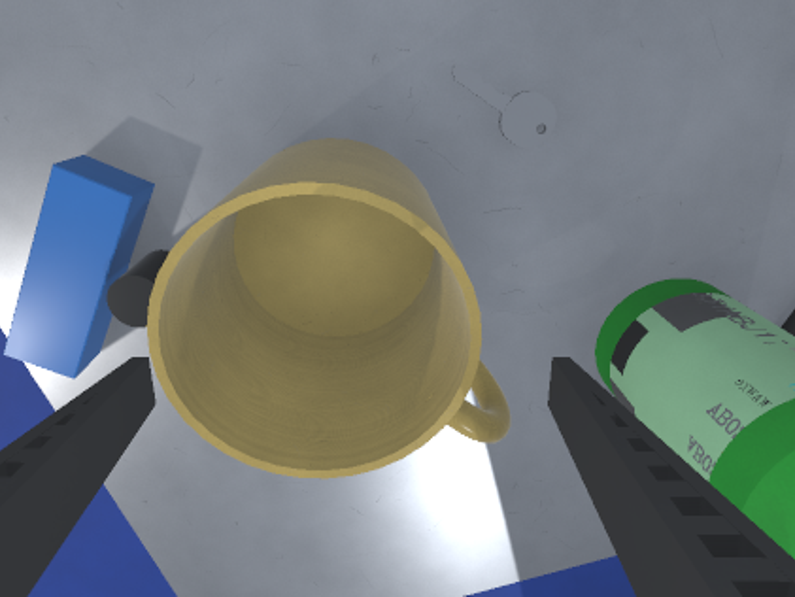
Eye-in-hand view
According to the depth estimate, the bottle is 15.1 cm from the camera.
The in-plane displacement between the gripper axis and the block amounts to 10.9 cm to the left and 0.7 cm up.
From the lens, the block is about 19.2 cm away.
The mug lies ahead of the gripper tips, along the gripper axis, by 8.9 cm.
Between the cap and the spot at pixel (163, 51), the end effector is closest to the cap.
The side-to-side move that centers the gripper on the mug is 1.9 cm to the left.
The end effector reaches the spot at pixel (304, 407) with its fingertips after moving 1.9 cm to the left, 3.5 cm down and 3.8 cm forward.
